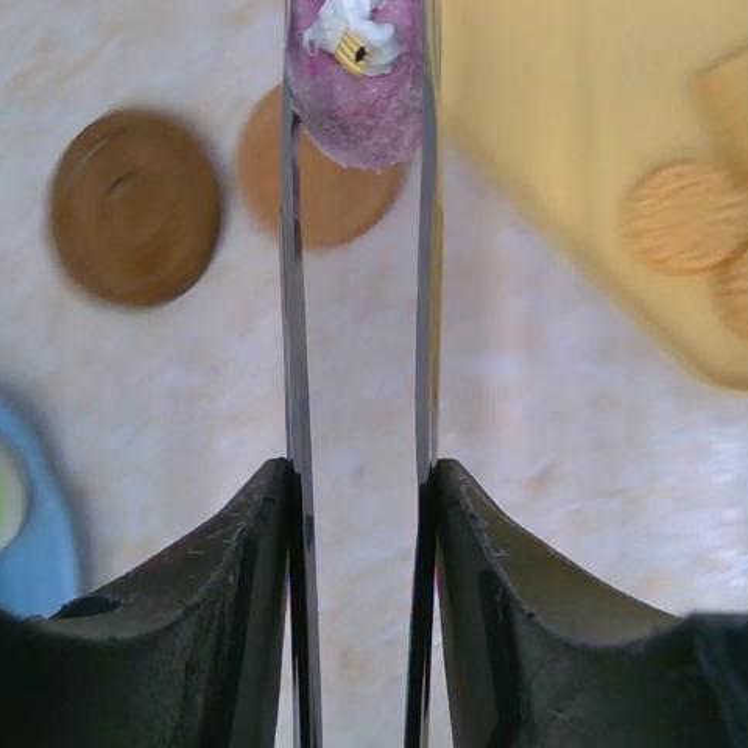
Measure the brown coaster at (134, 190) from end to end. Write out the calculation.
Real size ~ 10.7 cm
Edge pixels: (135, 111), (135, 306)
Apparent size = 306 - 111 = 195 px
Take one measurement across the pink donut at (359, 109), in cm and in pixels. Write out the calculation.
Real size ~ 3.1 cm
Edge pixels: (290, 84), (421, 84)
Apparent size = 421 - 290 = 131 px
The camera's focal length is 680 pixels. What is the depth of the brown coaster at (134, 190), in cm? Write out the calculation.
Depth = focal length * real size / apparent size = 680 * 10.7 / 195 = 37.3 cm
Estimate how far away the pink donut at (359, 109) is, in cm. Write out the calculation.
Depth = focal length * real size / apparent size = 680 * 3.1 / 131 = 16.1 cm
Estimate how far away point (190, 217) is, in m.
0.36
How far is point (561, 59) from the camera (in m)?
0.31
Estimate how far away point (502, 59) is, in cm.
31.7
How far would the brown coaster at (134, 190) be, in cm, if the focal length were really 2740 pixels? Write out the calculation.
Depth = focal length * real size / apparent size = 2740 * 10.7 / 195 = 150.3 cm
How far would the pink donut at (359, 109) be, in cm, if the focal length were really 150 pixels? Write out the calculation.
Depth = focal length * real size / apparent size = 150 * 3.1 / 131 = 3.5 cm
